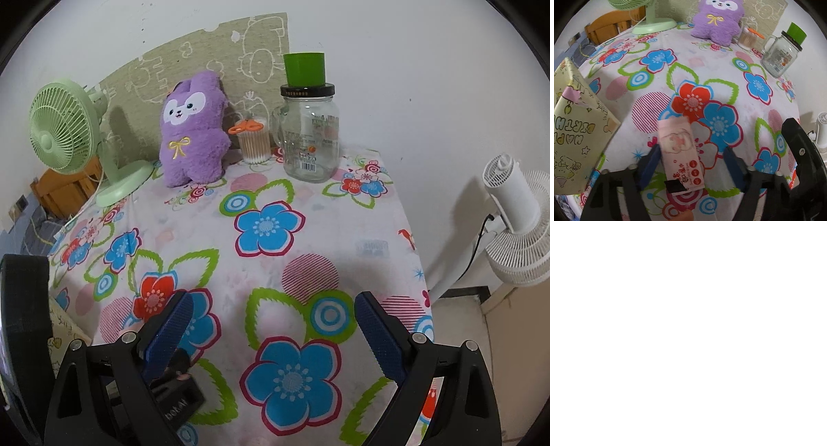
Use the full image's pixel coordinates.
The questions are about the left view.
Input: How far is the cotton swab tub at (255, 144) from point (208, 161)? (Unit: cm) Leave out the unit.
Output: 8.5
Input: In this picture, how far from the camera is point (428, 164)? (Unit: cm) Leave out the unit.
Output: 36.6
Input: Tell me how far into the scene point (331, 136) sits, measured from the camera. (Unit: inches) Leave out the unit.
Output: 10.1
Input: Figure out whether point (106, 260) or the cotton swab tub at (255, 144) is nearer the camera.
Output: point (106, 260)
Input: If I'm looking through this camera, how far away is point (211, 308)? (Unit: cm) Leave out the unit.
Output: 18.6
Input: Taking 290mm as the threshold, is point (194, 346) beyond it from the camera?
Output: no
